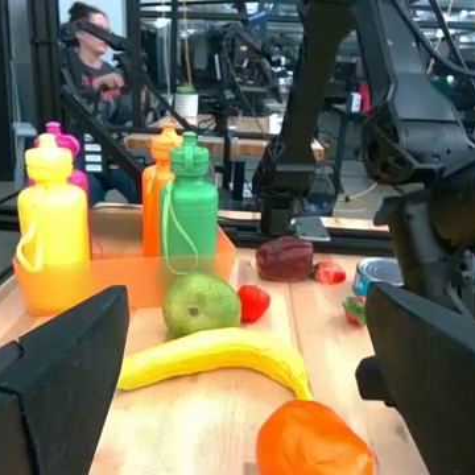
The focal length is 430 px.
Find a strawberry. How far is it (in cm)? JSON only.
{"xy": [253, 304], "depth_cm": 48.8}
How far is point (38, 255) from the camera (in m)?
0.448
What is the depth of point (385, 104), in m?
0.339
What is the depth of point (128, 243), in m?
0.681
